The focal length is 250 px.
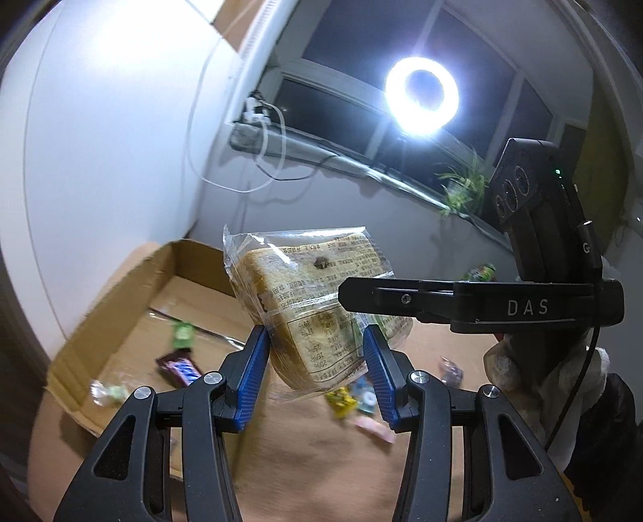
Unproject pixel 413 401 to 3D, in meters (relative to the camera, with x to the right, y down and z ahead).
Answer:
(0.031, 0.043, 0.066)

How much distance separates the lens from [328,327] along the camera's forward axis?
0.391 feet

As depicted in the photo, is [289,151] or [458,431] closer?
[458,431]

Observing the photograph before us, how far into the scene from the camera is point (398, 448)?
214 mm

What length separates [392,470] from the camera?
0.187 m

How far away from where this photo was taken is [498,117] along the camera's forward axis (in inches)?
49.41

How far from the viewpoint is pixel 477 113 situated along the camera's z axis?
1.251 metres

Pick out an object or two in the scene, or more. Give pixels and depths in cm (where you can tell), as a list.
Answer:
- chocolate bar [179,368]: 19.1 cm
- clear-wrapped bread pack [317,304]
- tan tablecloth [314,473]: 16.9 cm
- green bag [480,273]: 92.0 cm
- open cardboard box [133,304]: 21.7 cm
- black bar [402,299]: 10.9 cm

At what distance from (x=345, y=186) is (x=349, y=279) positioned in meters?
0.664

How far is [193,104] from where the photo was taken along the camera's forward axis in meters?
0.355

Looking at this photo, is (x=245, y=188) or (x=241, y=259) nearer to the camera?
(x=241, y=259)

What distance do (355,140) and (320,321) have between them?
4.868 feet

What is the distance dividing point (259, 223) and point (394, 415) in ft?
2.486

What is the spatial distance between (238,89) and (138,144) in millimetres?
479

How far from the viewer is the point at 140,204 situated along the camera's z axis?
1.037 ft

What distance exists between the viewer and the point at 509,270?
3.296ft

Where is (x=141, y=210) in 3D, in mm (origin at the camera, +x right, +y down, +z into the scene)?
(-288, -94, 324)

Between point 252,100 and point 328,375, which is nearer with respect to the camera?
point 328,375
